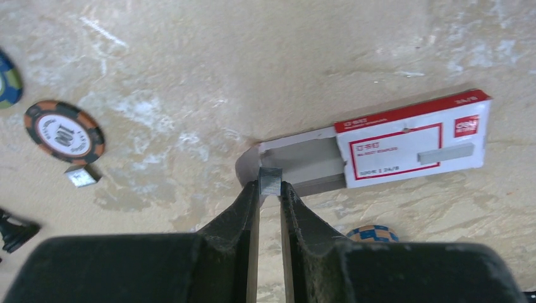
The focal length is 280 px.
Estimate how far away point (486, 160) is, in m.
0.151
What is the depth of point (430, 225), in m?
0.187
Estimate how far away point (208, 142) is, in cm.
15.1
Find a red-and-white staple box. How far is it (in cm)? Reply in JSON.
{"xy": [405, 144], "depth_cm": 13.3}
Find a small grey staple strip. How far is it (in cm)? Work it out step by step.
Location: (270, 180)
Opposite edges: (270, 167), (270, 194)
Apparent size = 194 - 167 = 27 px
Physical size: about 1.5 cm
Depth = focal length * physical size / apparent size = 280 * 1.5 / 27 = 15.6 cm
